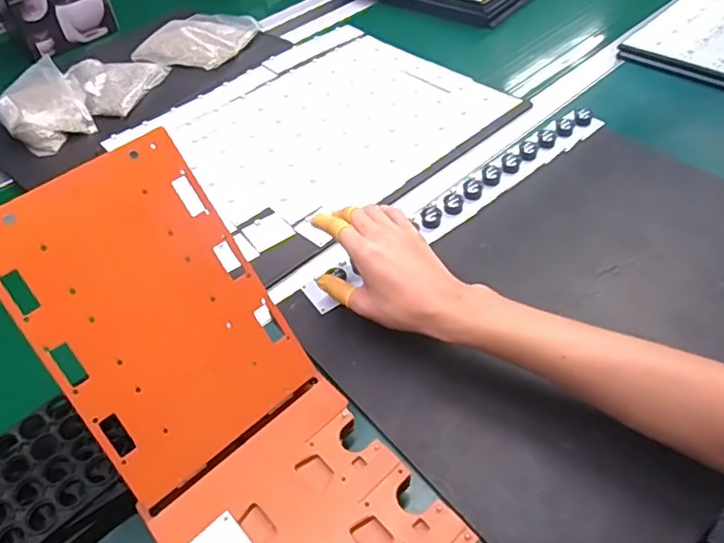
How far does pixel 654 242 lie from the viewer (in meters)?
0.605

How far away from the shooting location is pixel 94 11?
0.979 metres

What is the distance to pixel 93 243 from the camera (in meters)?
0.392

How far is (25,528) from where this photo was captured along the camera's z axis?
39.7 cm

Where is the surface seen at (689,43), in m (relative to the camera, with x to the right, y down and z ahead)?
(0.460, -0.325, 0.832)

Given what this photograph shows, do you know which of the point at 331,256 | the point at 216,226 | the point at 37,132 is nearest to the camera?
the point at 216,226

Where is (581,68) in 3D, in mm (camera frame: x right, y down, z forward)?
(319, -298, 848)

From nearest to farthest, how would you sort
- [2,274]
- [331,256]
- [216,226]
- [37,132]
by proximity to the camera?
[2,274] → [216,226] → [331,256] → [37,132]

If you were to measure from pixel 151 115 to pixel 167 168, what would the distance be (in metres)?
0.425

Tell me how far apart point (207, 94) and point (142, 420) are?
0.562 metres

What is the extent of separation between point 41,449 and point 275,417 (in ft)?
0.607

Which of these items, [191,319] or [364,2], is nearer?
[191,319]

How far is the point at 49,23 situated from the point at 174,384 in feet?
2.789

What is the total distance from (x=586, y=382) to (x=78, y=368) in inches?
14.18

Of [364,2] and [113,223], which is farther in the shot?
[364,2]

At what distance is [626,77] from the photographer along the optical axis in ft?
2.745

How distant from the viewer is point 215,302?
43.4 cm

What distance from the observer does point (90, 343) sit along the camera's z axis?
0.388 metres

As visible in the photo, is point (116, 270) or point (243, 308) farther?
point (243, 308)

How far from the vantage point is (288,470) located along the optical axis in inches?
17.01

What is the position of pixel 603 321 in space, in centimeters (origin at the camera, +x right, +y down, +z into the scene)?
(21.3, 4.3, 53.4)

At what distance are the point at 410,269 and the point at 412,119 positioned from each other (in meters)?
0.348

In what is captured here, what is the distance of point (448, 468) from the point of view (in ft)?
1.503
